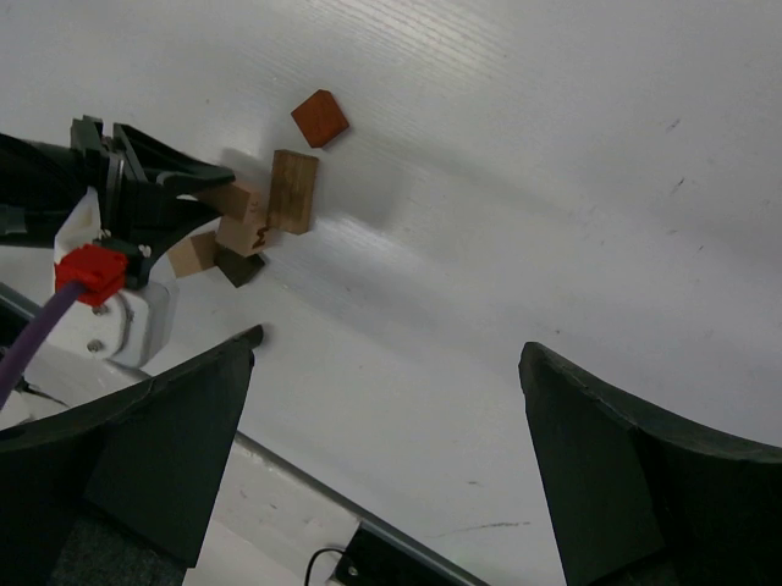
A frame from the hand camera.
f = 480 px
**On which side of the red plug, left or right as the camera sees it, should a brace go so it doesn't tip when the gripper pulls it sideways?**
right

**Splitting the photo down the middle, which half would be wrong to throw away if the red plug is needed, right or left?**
left

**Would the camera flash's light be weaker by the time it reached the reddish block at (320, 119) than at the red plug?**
yes

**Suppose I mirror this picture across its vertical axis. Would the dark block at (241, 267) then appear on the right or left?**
right

